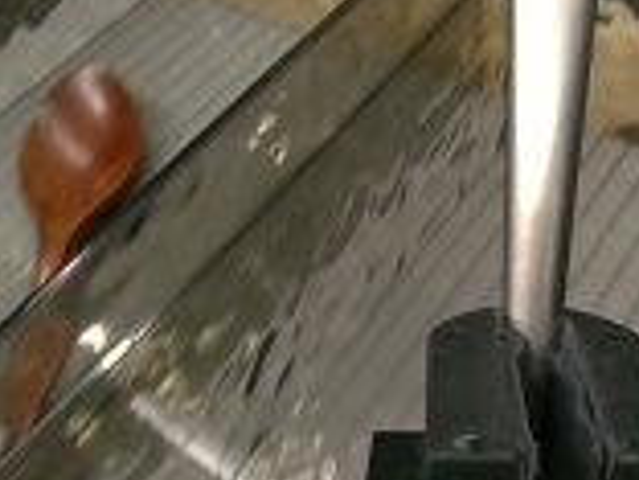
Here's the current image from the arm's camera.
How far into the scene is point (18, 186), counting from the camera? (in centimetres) 33.2 cm
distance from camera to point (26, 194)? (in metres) 0.314 m
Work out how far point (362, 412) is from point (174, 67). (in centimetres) 17.8 cm
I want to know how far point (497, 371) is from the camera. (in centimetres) 8.5 cm
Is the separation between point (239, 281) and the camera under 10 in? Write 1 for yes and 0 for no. 1
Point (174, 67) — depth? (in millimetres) 365 mm
